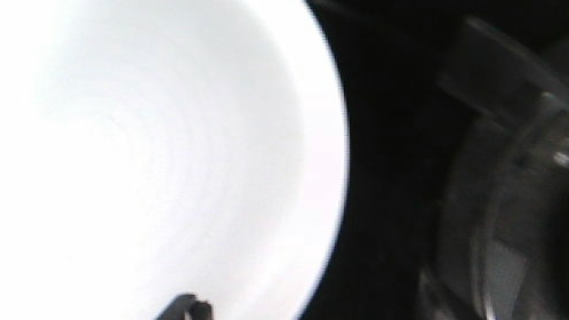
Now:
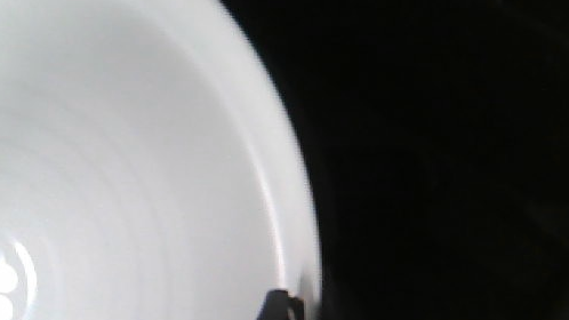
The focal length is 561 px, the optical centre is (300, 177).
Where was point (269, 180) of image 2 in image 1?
[285, 75]
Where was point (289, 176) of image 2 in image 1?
[298, 69]
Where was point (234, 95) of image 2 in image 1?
[262, 28]
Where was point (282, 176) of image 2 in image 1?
[294, 70]
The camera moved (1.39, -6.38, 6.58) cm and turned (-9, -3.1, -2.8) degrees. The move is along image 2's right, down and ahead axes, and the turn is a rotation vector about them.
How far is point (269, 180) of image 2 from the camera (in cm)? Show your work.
In image 1: (285, 75)
Lens distortion: small
Without the rotation = (285, 75) rotated by (9, 3.1, 2.8) degrees = (323, -19)
Parallax in y = -19 - 180 = -199 px
Pixels from centre = -19 - 177 = -196 px
Depth = (focal length × move down - pixels from centre × move ahead) / parallax = (561 × (-6.38) - (-196) × 6.58) / (-199) = (-3579.18 - (-1289.68)) / (-199) = -2289.5 / (-199) = 11.5 cm
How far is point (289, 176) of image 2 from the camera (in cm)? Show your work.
In image 1: (298, 69)
Lens distortion: small
Without the rotation = (298, 69) rotated by (9, 3.1, 2.8) degrees = (337, -25)
Parallax in y = -25 - 176 = -201 px
Pixels from centre = -25 - 177 = -202 px
Depth = (focal length × move down - pixels from centre × move ahead) / parallax = (561 × (-6.38) - (-202) × 6.58) / (-201) = (-3579.18 - (-1329.16)) / (-201) = -2250.02 / (-201) = 11.2 cm
